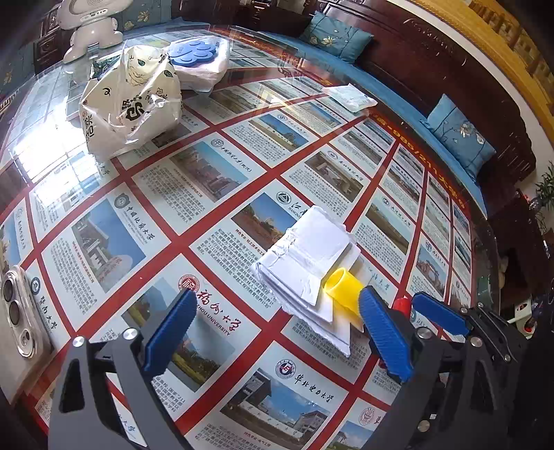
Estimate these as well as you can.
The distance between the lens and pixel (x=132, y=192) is 13.6 cm.
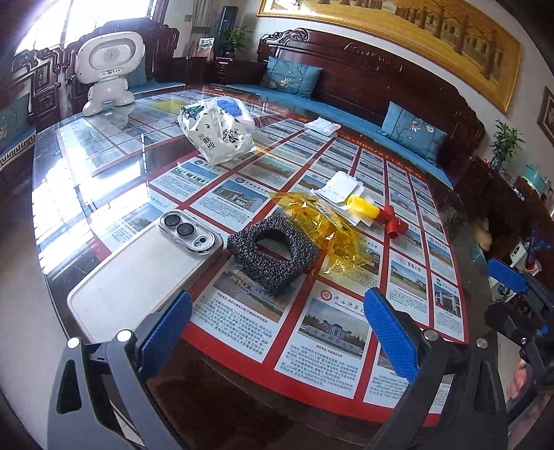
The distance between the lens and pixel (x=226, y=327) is 15.2 cm.
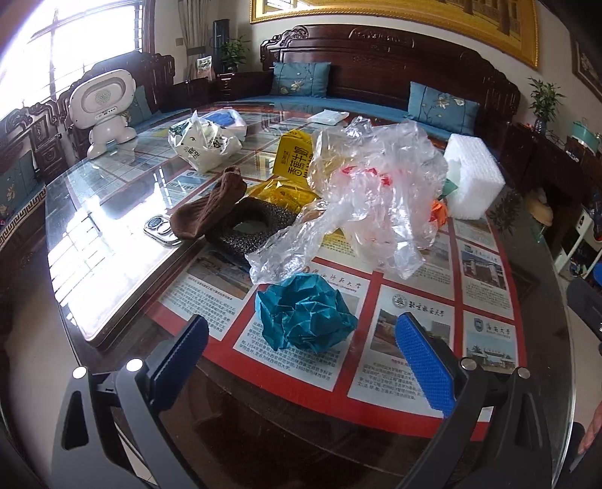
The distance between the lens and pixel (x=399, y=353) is 14.3 cm.
